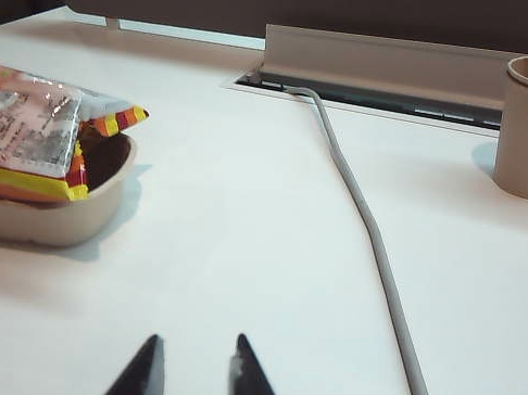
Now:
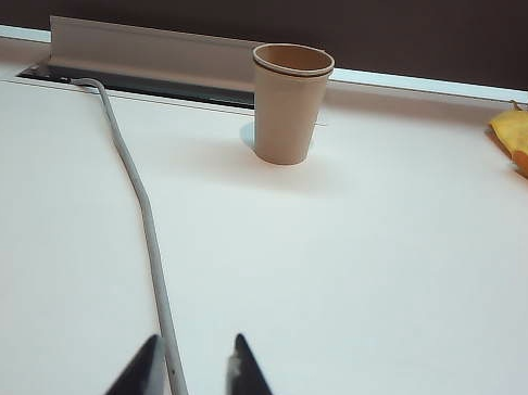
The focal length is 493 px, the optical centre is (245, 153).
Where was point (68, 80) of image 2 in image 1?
[283, 89]
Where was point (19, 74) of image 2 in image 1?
[236, 81]
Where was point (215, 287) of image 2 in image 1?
[464, 343]
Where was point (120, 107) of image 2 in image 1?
[336, 120]
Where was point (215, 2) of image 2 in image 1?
[444, 6]
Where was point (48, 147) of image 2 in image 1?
[269, 156]
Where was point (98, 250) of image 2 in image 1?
[327, 275]
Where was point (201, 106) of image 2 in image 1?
[426, 122]
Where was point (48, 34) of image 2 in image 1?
[263, 41]
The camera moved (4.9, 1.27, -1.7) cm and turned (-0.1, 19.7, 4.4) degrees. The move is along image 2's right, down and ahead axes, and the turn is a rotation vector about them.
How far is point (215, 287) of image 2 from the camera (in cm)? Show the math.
In image 1: (464, 343)
Lens distortion: small
Corrected for the turn = (464, 343) rotated by (0.1, -19.7, -4.4) degrees = (294, 316)
Shift in x = 294 − 215 = 79 px
Pixels from centre = 294 − 245 = 49 px
Depth = (focal length × move right − pixels from centre × move ahead) ÷ shift = (493 × 4.9 − 49 × (-1.7)) ÷ 79 = (2415.7 − (-83.3)) ÷ 79 = 2499 ÷ 79 = 31.6 cm
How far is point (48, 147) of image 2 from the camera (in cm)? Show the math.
In image 1: (269, 156)
Lens distortion: small
Corrected for the turn = (269, 156) rotated by (0.1, -19.7, -4.4) degrees = (95, 160)
Shift in x = 95 − 48 = 47 px
Pixels from centre = 95 − 245 = -150 px
Depth = (focal length × move right − pixels from centre × move ahead) ÷ shift = (493 × 4.9 − (-150) × (-1.7)) ÷ 47 = (2415.7 − 255) ÷ 47 = 2160.7 ÷ 47 = 46.0 cm
